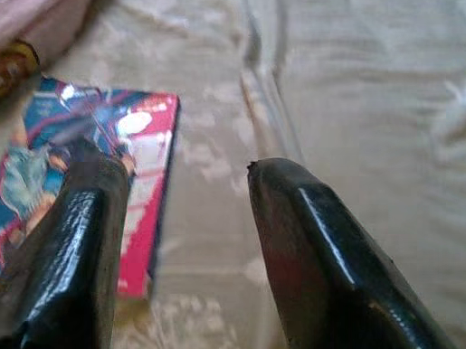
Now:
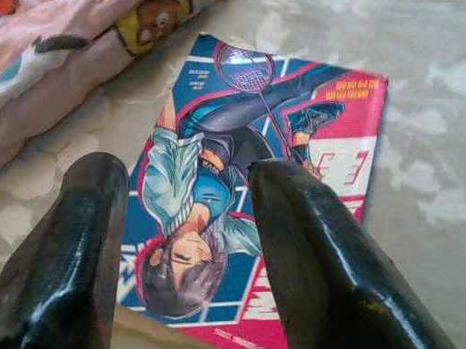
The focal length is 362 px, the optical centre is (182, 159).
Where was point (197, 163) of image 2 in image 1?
[45, 165]
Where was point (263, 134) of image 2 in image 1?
[95, 140]
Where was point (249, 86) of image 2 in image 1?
[83, 110]
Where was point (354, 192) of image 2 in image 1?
[157, 168]
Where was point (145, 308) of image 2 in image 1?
hidden
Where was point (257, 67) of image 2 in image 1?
[89, 97]
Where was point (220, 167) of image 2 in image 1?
[63, 166]
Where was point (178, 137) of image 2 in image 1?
[29, 150]
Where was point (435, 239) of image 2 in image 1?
[210, 187]
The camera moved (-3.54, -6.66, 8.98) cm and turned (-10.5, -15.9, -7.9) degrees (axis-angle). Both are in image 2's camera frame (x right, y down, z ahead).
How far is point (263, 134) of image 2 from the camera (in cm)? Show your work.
In image 1: (95, 140)
Lens distortion: small
With the camera's turn undone = (95, 140) rotated by (10.5, 15.9, 7.9) degrees = (204, 68)
Disparity in y = 68 - 134 = -66 px
Pixels from centre = 68 - 159 = -91 px
Depth = (focal length * move down - pixels from centre * move ahead) / disparity = (362 * (-6.66) - (-91) * 8.98) / (-66) = (-2410.92 - (-817.18)) / (-66) = -1593.74 / (-66) = 24.1 cm
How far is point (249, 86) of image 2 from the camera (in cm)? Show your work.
In image 1: (83, 110)
Lens distortion: small
With the camera's turn undone = (83, 110) rotated by (10.5, 15.9, 7.9) degrees = (196, 36)
Disparity in x = 196 - 249 = -53 px
Pixels from centre = 196 - 182 = 14 px
Depth = (focal length * move right - pixels from centre * move ahead) / disparity = (362 * (-3.54) - 14 * 8.98) / (-53) = (-1281.48 - 125.72) / (-53) = -1407.2 / (-53) = 26.6 cm
